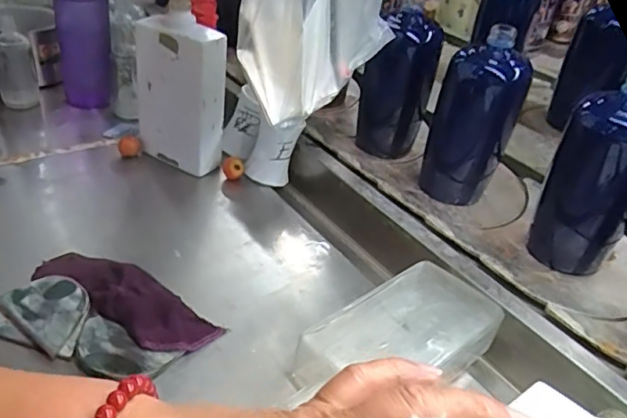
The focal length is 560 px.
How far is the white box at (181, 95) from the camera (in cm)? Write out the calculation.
Endpoints: (186, 12), (186, 174)
Actual size ≈ 19.7 cm
Apparent size = 174 − 12 = 162 px
Distance = focal length × actual size ÷ apparent size = 560 × 19.7 ÷ 162 = 68.1 cm
